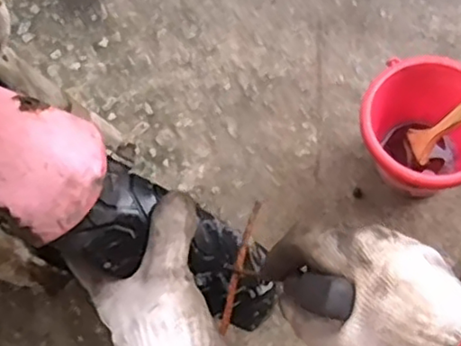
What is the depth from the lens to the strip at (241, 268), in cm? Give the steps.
Edges: (257, 201), (222, 333)
Real span across the view ≈ 9.8 cm
Span in the image = √((257 − 222)² + (333 − 201)²) = 137 px
Focal length ≈ 620 px
Depth = focal length × real span ÷ span in the image = 620 × 9.8 ÷ 137 = 44.4 cm
